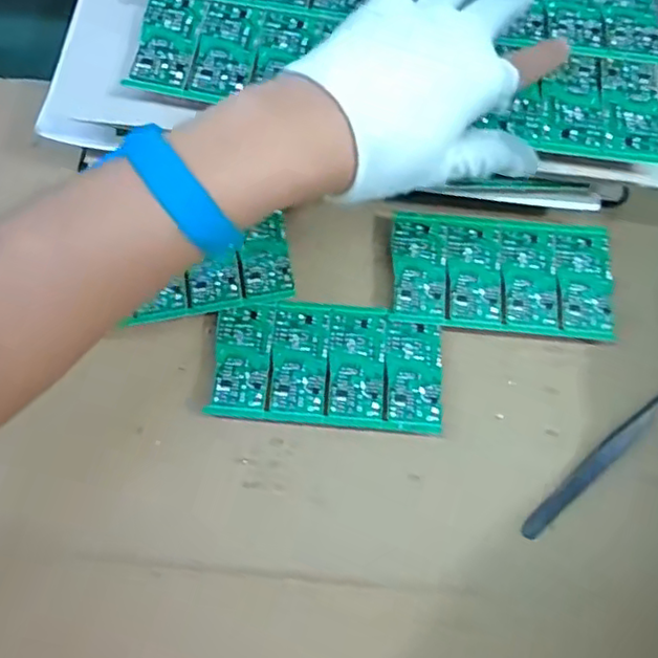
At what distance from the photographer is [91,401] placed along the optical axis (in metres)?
0.399

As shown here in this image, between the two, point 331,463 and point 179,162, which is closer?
point 179,162

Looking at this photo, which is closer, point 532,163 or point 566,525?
point 532,163

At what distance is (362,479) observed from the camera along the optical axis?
15.60 inches

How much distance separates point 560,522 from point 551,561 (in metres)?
0.021

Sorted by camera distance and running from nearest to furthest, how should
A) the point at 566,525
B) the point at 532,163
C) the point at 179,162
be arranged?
the point at 179,162
the point at 532,163
the point at 566,525

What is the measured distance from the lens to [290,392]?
39.0 cm

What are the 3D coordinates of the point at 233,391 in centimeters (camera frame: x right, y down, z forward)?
(-5.7, 3.3, 38.9)

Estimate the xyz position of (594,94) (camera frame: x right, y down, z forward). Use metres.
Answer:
(0.151, -0.135, 0.356)

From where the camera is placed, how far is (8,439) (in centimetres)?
38.2

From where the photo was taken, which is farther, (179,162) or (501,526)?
(501,526)

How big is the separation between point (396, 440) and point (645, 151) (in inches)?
8.54

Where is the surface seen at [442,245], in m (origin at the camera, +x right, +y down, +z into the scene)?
(0.073, -0.057, 0.414)

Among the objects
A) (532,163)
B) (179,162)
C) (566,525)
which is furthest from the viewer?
(566,525)

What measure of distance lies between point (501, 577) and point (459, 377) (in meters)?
0.111

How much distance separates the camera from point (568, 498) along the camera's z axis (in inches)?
15.41

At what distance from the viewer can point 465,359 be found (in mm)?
414

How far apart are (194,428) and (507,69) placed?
0.272 m

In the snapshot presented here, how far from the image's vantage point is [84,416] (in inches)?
15.60

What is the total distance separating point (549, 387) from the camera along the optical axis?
415 millimetres

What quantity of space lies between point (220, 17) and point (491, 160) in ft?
0.579

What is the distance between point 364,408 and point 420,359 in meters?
0.045

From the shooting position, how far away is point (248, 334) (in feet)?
1.313
